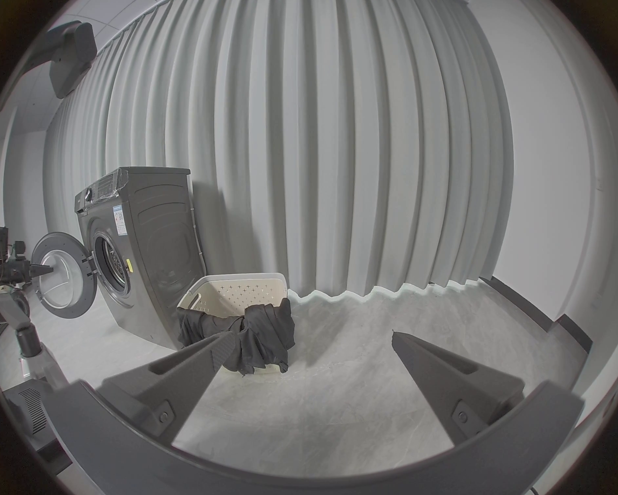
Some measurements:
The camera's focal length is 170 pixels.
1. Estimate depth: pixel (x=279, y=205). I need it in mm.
942
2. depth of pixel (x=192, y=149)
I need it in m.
0.785
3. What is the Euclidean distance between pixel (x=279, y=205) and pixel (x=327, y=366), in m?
0.845
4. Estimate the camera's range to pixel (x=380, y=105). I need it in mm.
704
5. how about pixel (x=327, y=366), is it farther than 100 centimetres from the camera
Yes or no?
no
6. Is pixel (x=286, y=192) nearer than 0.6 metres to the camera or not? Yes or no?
no
